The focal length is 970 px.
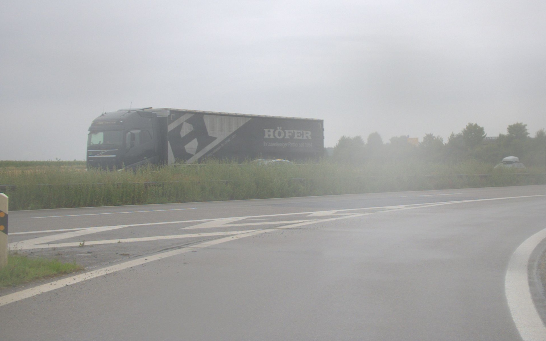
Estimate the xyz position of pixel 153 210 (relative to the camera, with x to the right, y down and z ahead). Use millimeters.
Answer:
(-3265, 1193, 26993)

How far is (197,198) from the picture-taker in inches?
1368

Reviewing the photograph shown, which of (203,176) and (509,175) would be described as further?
(509,175)

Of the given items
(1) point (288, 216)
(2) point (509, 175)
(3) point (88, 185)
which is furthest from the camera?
(2) point (509, 175)

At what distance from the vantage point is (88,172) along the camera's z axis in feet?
104

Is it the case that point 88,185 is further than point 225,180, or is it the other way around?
point 225,180

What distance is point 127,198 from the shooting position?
105 feet

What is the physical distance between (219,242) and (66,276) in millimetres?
5308

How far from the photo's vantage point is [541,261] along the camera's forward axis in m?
14.5

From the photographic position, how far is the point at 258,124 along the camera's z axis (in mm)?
51178

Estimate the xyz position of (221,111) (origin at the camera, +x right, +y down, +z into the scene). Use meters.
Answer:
(-2.48, -2.74, 48.68)

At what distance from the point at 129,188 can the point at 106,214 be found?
22.7 feet

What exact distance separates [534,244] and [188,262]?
266 inches

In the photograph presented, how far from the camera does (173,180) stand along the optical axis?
113ft

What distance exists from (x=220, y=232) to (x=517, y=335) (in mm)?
10935

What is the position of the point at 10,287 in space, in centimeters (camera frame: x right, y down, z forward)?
(-291, 134, 1087)

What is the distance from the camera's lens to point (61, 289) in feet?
35.2

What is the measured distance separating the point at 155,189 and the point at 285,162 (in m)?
10.0

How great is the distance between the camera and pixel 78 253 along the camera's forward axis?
14708mm

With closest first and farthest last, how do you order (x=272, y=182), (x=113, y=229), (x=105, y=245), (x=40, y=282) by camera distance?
(x=40, y=282)
(x=105, y=245)
(x=113, y=229)
(x=272, y=182)

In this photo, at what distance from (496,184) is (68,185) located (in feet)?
104

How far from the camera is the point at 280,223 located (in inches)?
854

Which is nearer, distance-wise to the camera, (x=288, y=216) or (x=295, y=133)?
(x=288, y=216)
